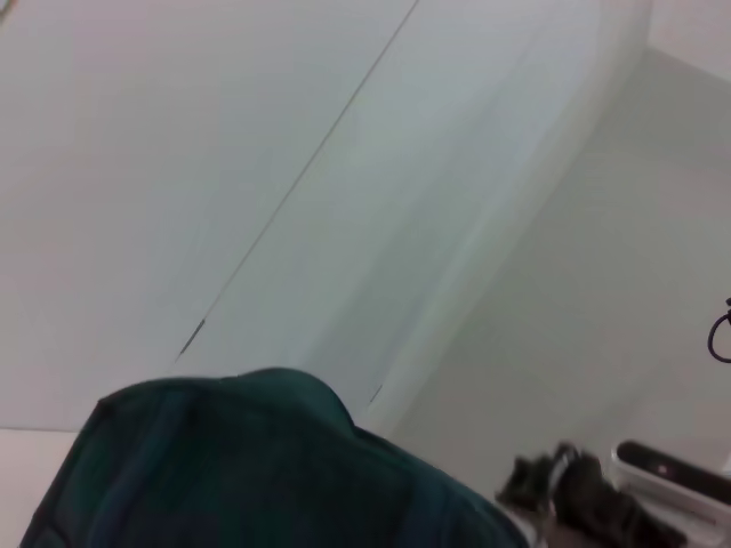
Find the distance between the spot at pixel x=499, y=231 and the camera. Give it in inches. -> Maybe 58.1 inches.
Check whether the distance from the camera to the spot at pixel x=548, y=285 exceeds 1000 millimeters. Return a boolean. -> True
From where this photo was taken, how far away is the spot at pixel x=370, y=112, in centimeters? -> That's 77.6 centimeters.
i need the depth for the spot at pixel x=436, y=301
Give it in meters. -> About 1.394 meters.
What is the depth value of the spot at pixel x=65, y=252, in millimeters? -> Looks like 530 millimeters.
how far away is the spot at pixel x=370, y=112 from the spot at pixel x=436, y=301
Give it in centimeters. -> I'd say 67.7 centimeters.
